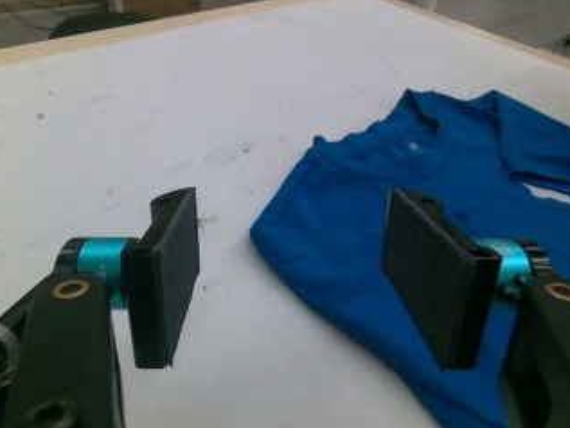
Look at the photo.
camera depth of the point at x=250, y=220: 225 mm
viewer distance to the point at x=347, y=326: 178 mm
farther from camera (the shirt seen at x=380, y=168 vs the point at x=139, y=220): the shirt seen at x=380, y=168
distance camera to the point at x=493, y=256: 76 mm
